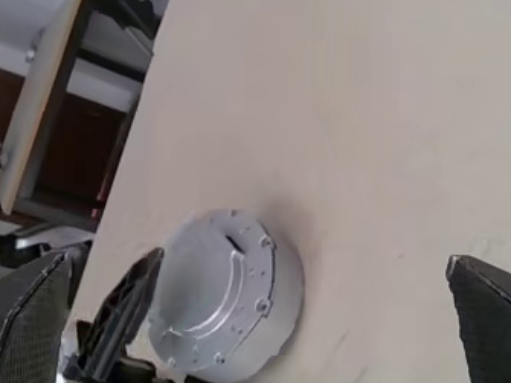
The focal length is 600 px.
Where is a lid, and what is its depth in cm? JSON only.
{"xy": [221, 293], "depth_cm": 29.5}
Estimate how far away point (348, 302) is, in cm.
26.5
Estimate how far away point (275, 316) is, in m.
0.28
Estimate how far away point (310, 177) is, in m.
0.32
